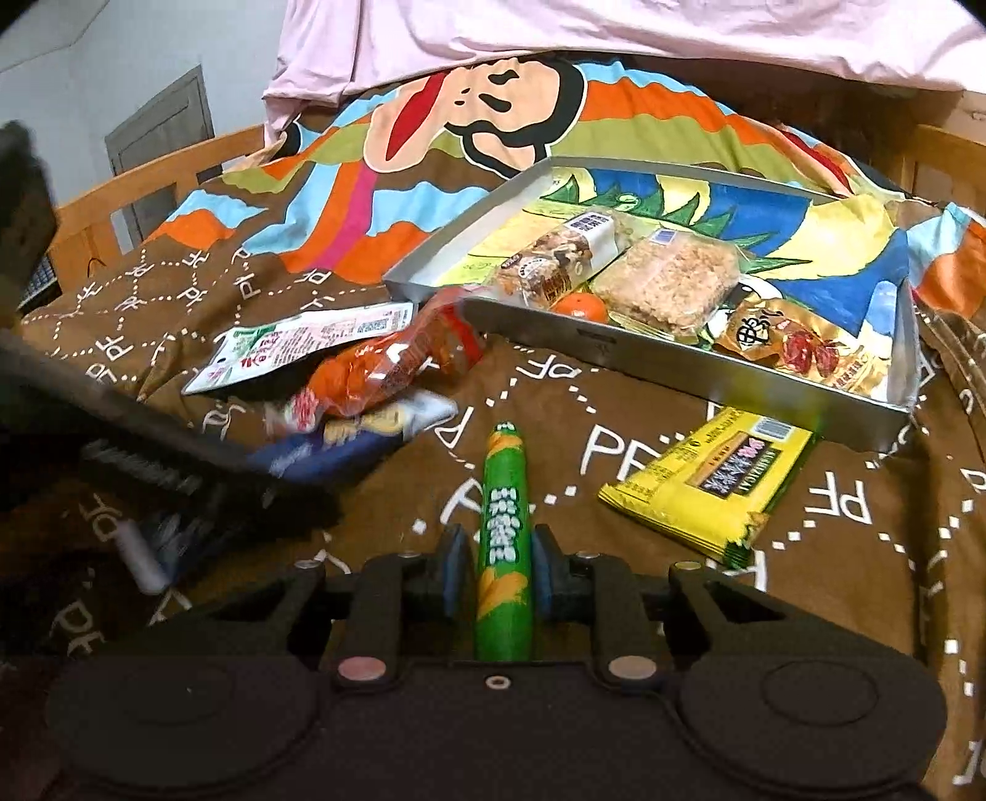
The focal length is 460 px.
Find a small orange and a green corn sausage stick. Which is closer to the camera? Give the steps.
Small orange: at (583, 305), depth ≈ 26.1 cm
Green corn sausage stick: at (504, 543), depth ≈ 12.9 cm
Comparison: 12.9 < 26.1
Closer to the camera: green corn sausage stick
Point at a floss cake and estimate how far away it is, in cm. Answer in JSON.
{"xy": [671, 277], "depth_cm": 27.0}
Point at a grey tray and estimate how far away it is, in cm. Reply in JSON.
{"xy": [591, 344], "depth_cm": 24.5}
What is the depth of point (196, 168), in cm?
60.2
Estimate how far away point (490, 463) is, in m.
0.18
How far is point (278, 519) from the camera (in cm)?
14.0
